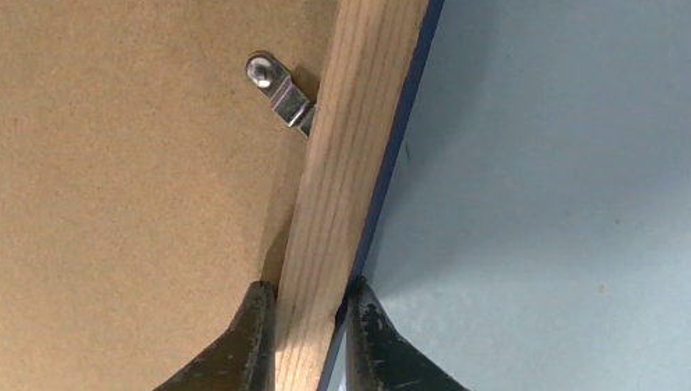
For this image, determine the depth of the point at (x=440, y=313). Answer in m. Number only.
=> 0.141
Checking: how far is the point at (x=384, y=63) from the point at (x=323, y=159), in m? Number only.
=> 0.022
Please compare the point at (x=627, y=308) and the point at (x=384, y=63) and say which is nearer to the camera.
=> point at (x=384, y=63)
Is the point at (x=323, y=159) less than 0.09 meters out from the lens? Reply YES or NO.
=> NO.
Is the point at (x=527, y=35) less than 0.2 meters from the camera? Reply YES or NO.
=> YES.
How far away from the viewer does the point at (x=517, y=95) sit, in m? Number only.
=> 0.114
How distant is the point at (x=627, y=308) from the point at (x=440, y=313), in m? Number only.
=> 0.040
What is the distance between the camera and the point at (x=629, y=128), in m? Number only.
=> 0.112
